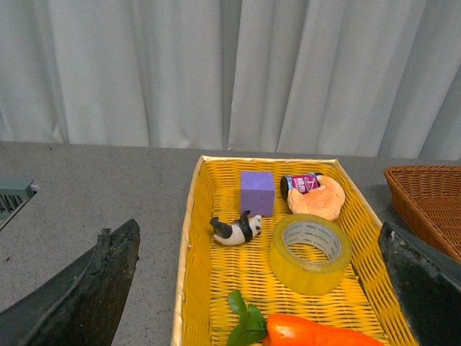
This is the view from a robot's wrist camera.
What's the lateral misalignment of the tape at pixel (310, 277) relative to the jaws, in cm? Right 9.1 cm
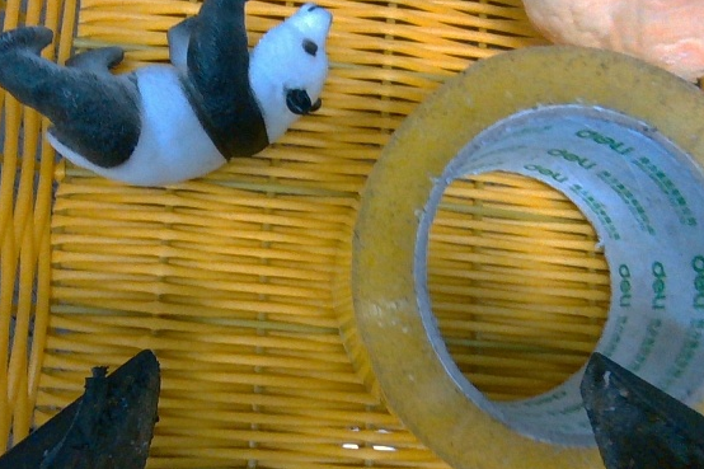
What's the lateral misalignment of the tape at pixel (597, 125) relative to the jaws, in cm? Right 5.8 cm
